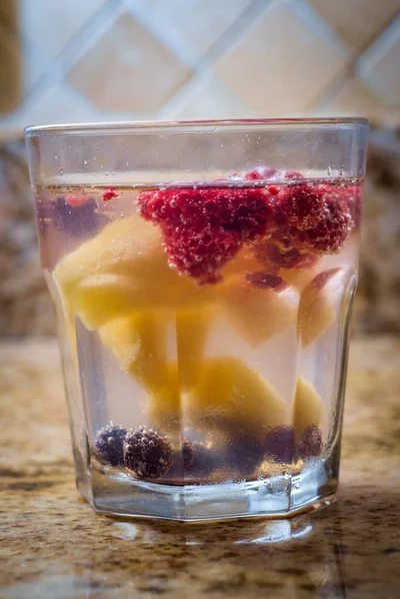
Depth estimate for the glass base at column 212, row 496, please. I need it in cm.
Looks like 31.0cm.
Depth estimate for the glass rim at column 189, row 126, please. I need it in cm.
Looks like 29.6cm.
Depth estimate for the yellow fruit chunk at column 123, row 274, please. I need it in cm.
Looks like 30.6cm.
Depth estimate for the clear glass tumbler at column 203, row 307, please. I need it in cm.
Looks like 30.5cm.
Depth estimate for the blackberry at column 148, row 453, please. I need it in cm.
Looks like 31.1cm.
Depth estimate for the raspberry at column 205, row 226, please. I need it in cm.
Looks like 29.6cm.
